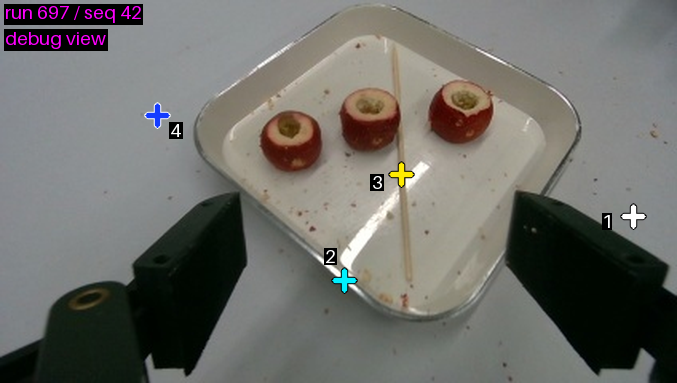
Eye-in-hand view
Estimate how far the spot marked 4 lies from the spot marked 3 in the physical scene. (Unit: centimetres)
13.7
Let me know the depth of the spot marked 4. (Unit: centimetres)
19.1
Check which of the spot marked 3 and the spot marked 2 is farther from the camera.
spot marked 3
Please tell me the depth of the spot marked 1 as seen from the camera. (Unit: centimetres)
16.5
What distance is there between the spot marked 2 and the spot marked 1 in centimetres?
14.5
